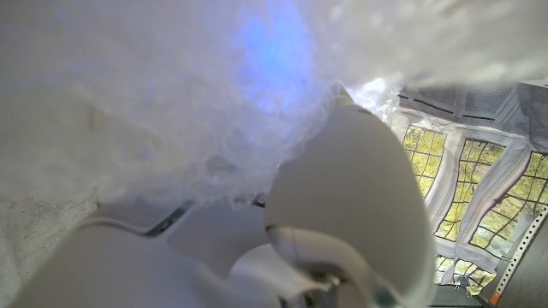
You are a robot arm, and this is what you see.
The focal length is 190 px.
Say the depth of pixel 499,255. [cm] Roughly is fine. 77cm
Estimate depth: pixel 437,220. [cm] Roughly is fine. 70cm
Determine whether pixel 463,254 or pixel 421,96 is closer to the camera. pixel 421,96
Depth to pixel 467,133, please. [cm] Roughly is fine. 66cm
distance camera pixel 407,118
[cm] Roughly is fine. 57cm
i need the depth for pixel 467,91
[cm] Roughly is fine. 64cm
